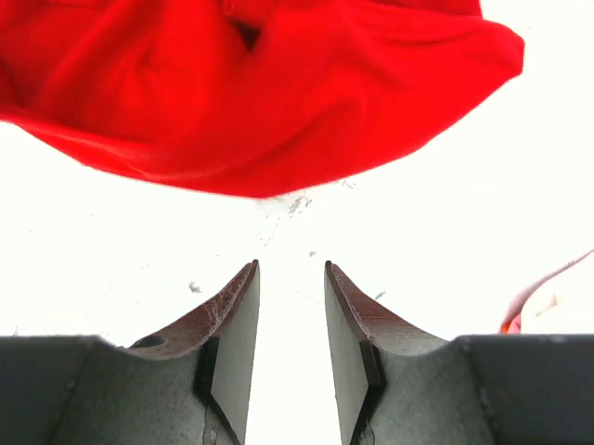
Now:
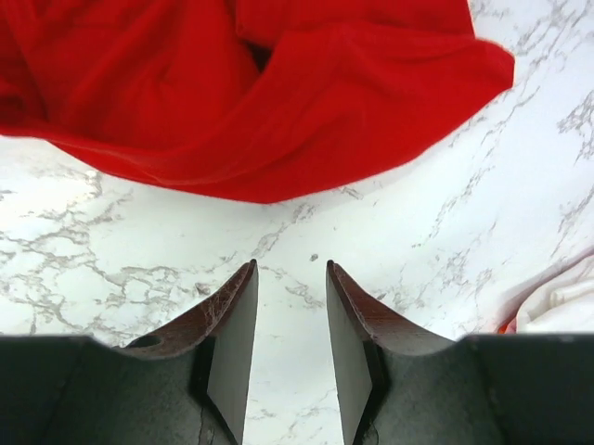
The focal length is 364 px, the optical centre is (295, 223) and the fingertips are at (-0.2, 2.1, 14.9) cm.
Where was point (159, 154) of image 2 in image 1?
[144, 145]
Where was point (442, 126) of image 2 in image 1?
[446, 116]
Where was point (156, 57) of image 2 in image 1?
[138, 38]
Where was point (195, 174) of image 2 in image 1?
[183, 167]
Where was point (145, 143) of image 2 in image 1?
[128, 134]
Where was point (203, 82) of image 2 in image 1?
[189, 67]
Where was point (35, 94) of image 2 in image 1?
[9, 77]
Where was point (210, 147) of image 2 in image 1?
[196, 140]
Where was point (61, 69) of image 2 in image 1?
[37, 51]
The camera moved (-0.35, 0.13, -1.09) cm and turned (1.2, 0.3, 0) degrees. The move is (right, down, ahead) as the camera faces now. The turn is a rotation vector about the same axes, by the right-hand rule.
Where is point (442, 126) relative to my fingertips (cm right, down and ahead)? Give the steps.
In image 1: (446, 116)
Lens distortion: small
Corrected for the turn = (446, 116) rotated by (-1.2, -0.3, 0) degrees = (443, 124)
Shift in y = 124 - 126 = -2 px, too small to triangulate
Estimated depth ≈ 23.5 cm
Right of the camera = (x - centre x) * depth / focal length = (442 - 295) * 23.5 / 364 = 9.5 cm
Down from the camera = (y - centre y) * depth / focal length = (126 - 223) * 23.5 / 364 = -6.3 cm
From the fingertips = (right, down, depth) - fingertips = (9.5, -6.3, 23.5) - (-0.2, 2.1, 14.9) = (9.7, -8.4, 8.6) cm
Would the fingertips close on that exact spot? no
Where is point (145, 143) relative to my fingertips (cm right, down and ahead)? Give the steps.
In image 1: (128, 134)
Lens distortion: small
Corrected for the turn = (128, 134) rotated by (-1.2, -0.3, 0) degrees = (127, 142)
Shift in x = 127 - 145 = -18 px
Pixels from centre = 127 - 295 = -168 px
Depth = (focal length * move right - pixels from centre * move ahead) / shift = (364 * (-0.35) - (-168) * (-1.09)) / (-18) = (-127.4 - 183.12) / (-18) = -310.52 / (-18) = 17.3 cm
Right of the camera = (x - centre x) * depth / focal length = (145 - 295) * 17.3 / 364 = -7.1 cm
Down from the camera = (y - centre y) * depth / focal length = (143 - 223) * 17.3 / 364 = -3.8 cm
From the fingertips = (right, down, depth) - fingertips = (-7.1, -3.8, 17.3) - (-0.2, 2.1, 14.9) = (-6.9, -5.9, 2.4) cm
Would the fingertips close on that exact spot? no
